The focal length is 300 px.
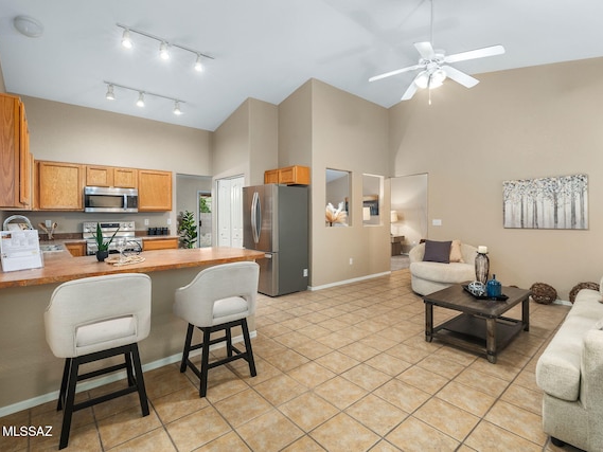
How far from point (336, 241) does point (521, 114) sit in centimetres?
350

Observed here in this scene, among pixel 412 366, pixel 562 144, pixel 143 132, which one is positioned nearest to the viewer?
pixel 412 366

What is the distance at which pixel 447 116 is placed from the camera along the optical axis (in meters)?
5.45

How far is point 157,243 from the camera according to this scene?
5.74 metres

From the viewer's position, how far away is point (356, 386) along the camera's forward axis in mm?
2336

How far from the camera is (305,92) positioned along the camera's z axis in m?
5.18

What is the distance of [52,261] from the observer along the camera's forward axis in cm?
247

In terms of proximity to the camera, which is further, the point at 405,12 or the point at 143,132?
the point at 143,132

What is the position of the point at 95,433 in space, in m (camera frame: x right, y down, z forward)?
(-1.24, 1.25, 1.82)

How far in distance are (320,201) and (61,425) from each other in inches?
167

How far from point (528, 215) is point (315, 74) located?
399 centimetres

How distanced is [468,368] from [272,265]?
116 inches

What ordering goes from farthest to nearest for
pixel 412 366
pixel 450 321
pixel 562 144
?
pixel 562 144 → pixel 450 321 → pixel 412 366

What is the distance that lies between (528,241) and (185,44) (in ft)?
18.5

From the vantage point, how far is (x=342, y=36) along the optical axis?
405cm

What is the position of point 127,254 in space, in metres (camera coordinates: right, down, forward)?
(-1.54, 0.25, 2.67)

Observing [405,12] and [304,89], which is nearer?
[405,12]

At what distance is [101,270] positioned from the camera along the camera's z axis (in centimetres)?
207

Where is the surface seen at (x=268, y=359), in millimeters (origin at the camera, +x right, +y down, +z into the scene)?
(-301, 1216, 2758)

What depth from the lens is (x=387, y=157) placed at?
21.2ft

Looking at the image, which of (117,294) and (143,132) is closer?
(117,294)

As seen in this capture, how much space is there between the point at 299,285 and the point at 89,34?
4.36 metres

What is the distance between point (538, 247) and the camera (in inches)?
181
